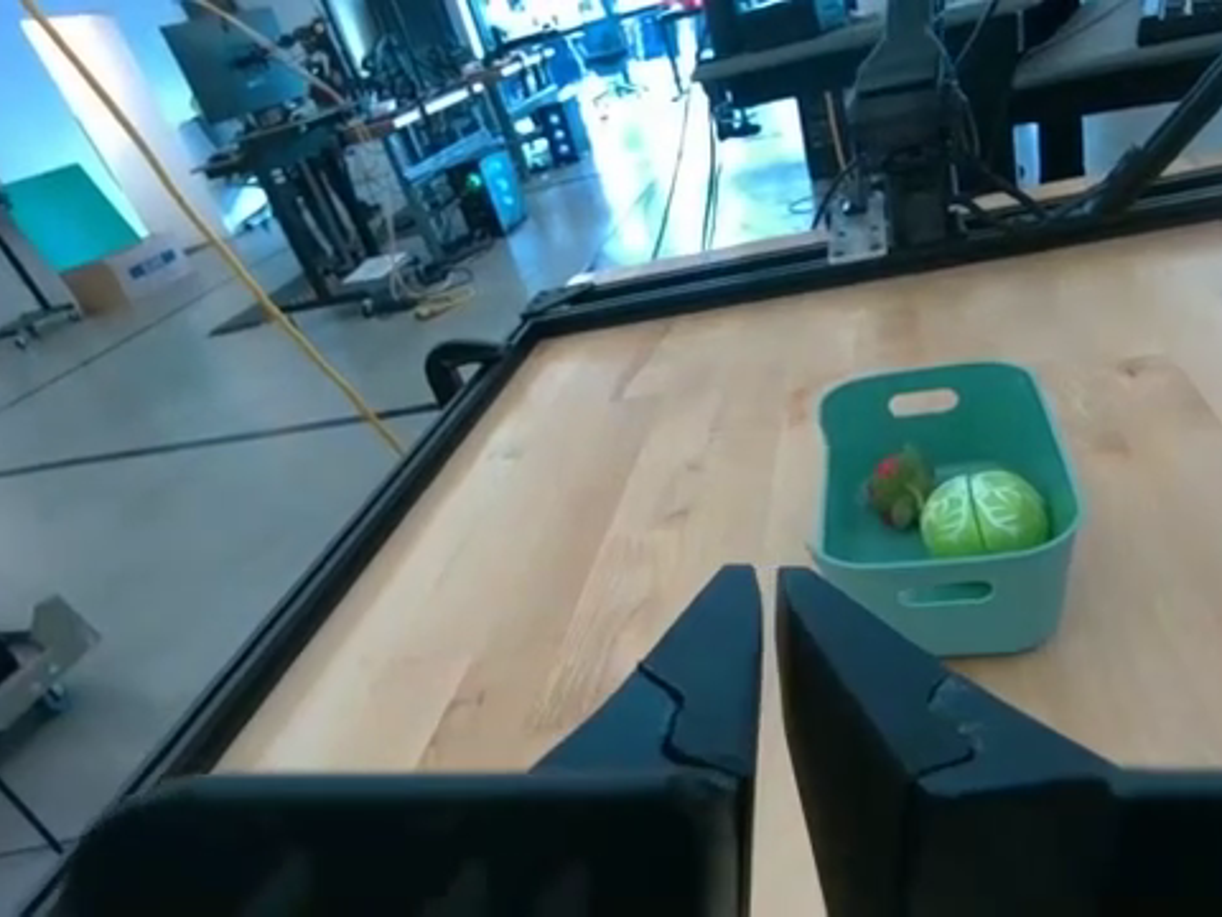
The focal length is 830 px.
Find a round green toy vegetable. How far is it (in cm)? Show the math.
Position in the image: (986, 508)
Edge pixels: (923, 520), (1044, 505)
Span in pixels = sqrt((1044 - 923)^2 + (520 - 505)^2) = 122 px
Actual span: about 4.9 cm
Depth = focal length * actual span / span in pixels = 830 * 4.9 / 122 = 33.3 cm
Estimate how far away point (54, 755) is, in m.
1.769
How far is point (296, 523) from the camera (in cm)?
242.8
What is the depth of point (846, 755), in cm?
7.5
